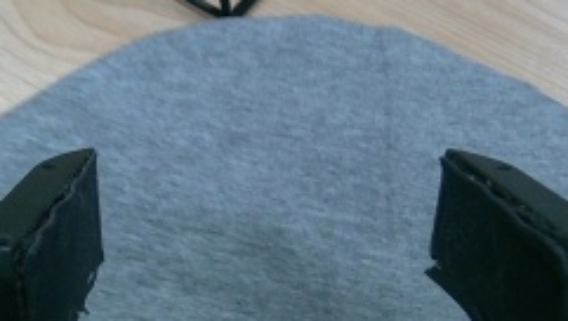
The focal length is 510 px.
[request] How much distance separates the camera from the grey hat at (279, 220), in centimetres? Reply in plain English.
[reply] In this image, the depth of the grey hat at (279, 220) is roughly 14.6 centimetres.
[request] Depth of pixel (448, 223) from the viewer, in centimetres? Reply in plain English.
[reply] The distance between the lens and pixel (448, 223) is 9.5 centimetres.
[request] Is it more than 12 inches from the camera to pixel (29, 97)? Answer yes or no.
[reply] No.
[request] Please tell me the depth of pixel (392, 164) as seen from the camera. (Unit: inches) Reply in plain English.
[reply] The camera sees pixel (392, 164) at a depth of 6.3 inches.
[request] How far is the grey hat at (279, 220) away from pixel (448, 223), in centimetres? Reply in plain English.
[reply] In the real scene, the grey hat at (279, 220) and pixel (448, 223) are separated by 6.0 centimetres, point to point.
